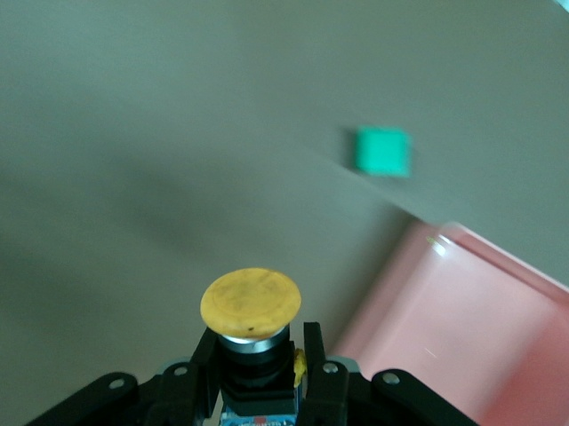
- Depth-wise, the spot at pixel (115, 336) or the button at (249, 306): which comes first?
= button at (249, 306)
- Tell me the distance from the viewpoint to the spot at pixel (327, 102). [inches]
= 16.6
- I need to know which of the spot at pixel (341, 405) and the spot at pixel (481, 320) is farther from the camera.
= spot at pixel (481, 320)
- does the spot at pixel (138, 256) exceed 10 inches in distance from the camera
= yes
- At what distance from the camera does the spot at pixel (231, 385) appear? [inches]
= 5.5
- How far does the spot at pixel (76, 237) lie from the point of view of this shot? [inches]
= 17.5
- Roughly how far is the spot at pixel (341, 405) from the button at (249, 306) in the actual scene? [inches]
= 1.9
